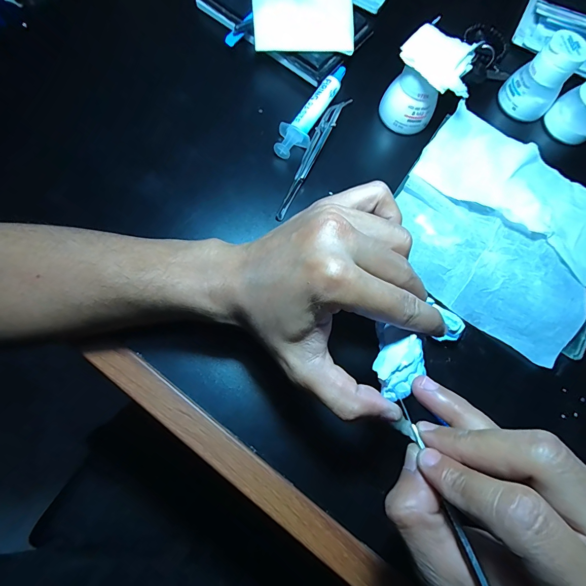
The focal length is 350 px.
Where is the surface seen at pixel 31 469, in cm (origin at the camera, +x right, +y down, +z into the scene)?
(-34.0, 23.0, 45.6)

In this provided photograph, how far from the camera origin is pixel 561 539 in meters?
0.117

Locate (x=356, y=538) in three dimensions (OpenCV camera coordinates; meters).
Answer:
(0.043, 0.166, 0.238)

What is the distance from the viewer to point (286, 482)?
0.244m

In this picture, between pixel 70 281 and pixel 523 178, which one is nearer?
pixel 70 281

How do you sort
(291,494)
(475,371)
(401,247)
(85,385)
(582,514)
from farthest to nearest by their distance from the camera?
(85,385), (475,371), (291,494), (401,247), (582,514)

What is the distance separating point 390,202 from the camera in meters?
0.214

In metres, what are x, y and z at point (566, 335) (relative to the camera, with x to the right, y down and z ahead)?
(0.221, 0.034, 0.283)

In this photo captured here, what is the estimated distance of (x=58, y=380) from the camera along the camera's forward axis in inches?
17.91

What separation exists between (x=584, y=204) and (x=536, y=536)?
305 mm

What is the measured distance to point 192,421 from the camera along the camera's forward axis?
0.248m

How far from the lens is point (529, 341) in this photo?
288 mm

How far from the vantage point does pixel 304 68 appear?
0.330 m

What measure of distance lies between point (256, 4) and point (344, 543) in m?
0.455

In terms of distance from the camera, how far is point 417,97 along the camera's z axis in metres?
0.306

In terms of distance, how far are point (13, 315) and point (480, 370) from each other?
33.1cm

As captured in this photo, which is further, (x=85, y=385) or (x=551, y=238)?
(x=85, y=385)

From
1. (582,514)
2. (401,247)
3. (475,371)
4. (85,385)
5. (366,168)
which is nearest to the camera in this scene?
(582,514)

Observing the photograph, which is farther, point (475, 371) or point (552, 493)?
point (475, 371)

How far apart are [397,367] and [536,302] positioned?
175 mm

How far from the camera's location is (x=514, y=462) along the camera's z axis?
0.141m

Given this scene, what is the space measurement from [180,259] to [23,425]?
393mm

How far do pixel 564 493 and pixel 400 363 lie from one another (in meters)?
0.081
